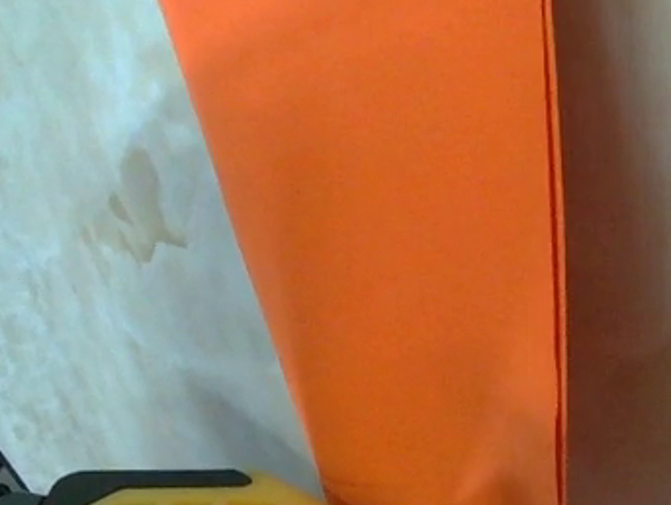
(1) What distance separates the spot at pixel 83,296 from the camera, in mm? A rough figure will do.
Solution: Approximately 271 mm.
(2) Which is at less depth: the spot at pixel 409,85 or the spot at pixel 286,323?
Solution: The spot at pixel 409,85, by the look of it.
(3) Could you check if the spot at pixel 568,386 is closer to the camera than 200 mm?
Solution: Yes.
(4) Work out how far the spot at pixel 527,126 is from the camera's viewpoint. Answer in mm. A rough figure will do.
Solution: Maybe 88 mm.
